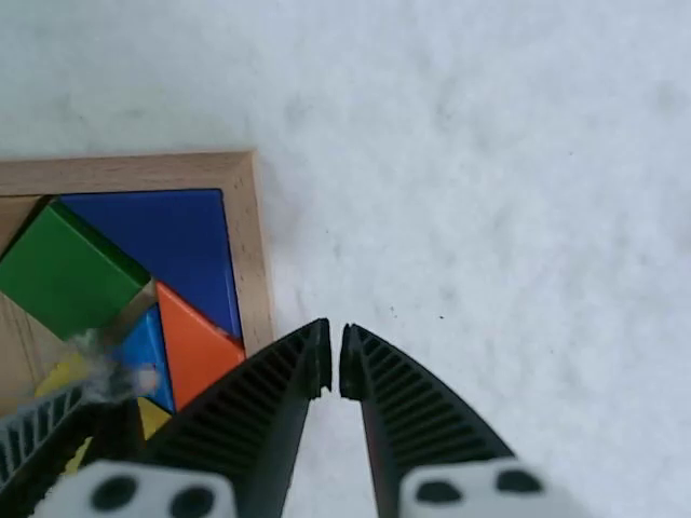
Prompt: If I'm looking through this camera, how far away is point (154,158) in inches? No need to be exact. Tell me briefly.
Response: The camera is separated from point (154,158) by 5 inches.

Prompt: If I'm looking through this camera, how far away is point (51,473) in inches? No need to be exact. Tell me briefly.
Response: The camera is separated from point (51,473) by 5 inches.

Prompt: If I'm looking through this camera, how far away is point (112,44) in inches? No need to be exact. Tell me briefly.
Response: The camera is separated from point (112,44) by 5 inches.

